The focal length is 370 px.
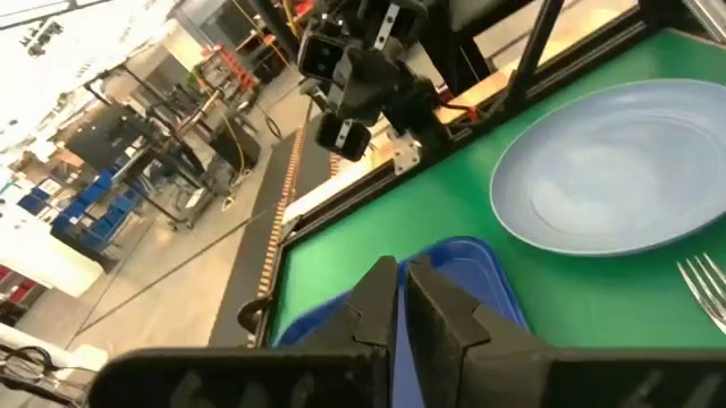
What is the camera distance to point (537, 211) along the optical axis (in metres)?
0.43

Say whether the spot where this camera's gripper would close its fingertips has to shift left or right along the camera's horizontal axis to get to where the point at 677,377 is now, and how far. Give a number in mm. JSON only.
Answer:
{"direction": "right", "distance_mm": 20}

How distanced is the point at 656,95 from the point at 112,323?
4.61m

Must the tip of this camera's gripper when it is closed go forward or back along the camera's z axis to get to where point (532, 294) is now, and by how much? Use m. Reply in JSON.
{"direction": "forward", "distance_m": 0.261}

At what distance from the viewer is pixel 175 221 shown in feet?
14.19

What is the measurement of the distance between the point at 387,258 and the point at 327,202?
2.124 ft

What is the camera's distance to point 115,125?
3874mm

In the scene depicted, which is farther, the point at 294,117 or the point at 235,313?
the point at 294,117

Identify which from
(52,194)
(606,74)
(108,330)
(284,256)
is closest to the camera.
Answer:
(606,74)

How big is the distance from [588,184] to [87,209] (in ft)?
19.55

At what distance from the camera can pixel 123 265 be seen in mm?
4970

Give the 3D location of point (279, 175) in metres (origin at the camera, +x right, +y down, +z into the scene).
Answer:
(-0.837, -0.313, 3.551)

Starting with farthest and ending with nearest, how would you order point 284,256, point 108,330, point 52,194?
1. point 52,194
2. point 108,330
3. point 284,256

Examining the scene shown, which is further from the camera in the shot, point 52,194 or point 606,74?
point 52,194

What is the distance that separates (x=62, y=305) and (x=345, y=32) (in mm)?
6636

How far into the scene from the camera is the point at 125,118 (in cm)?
391.1

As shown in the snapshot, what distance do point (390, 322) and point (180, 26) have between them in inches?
217.74

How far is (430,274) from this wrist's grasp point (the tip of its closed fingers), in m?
0.02

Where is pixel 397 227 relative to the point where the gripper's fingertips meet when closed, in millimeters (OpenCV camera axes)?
(39, 12, 470)

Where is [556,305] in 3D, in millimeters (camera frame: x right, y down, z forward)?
(182, 94, 349)

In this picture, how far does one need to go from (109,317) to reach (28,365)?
4.108 feet

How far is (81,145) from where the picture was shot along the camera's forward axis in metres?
3.70

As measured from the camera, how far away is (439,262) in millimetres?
469

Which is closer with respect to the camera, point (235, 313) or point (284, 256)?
point (284, 256)

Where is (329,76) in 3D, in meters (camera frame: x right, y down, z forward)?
(-0.042, -0.149, 0.416)

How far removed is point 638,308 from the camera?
1.003 feet

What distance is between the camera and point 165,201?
462.1cm
